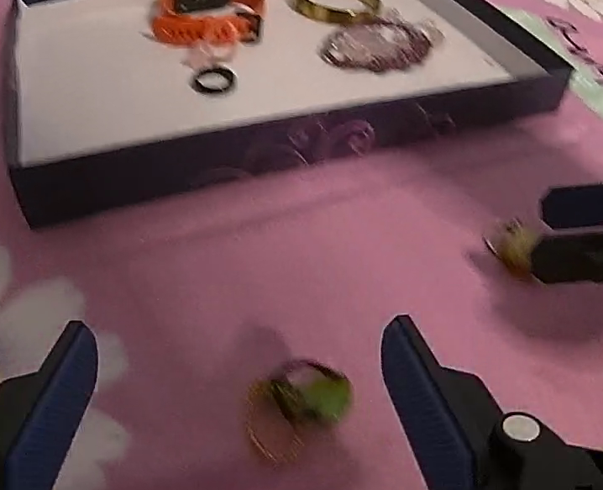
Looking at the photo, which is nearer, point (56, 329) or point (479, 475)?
point (479, 475)

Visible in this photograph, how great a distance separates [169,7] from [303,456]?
10.34 inches

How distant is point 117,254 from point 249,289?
0.164ft

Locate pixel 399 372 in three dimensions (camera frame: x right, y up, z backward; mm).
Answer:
(21, -27, -106)

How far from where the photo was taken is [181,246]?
0.613ft

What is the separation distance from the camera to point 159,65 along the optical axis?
260 millimetres

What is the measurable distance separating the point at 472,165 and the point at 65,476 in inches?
8.37

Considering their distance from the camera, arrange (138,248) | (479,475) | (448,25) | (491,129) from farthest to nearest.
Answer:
1. (448,25)
2. (491,129)
3. (138,248)
4. (479,475)

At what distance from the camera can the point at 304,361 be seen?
0.530 feet

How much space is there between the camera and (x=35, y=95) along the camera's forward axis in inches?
9.06

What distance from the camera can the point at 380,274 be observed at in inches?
7.46

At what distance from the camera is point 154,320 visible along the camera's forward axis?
16.5cm

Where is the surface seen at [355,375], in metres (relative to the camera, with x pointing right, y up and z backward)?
(0.018, -0.042, -0.161)

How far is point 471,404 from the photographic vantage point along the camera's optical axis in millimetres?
84

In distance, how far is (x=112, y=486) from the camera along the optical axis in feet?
0.413

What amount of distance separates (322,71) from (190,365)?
18.4cm

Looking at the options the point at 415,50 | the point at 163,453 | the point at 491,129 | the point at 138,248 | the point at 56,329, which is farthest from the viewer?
the point at 415,50

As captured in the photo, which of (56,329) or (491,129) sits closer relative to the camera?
(56,329)

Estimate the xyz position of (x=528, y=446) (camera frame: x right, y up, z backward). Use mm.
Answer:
(37, -32, -72)

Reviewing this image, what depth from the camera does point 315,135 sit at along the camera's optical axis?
8.19 inches

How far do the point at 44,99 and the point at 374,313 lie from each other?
18.7cm

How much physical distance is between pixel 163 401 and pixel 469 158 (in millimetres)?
179

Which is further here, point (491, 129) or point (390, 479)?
point (491, 129)
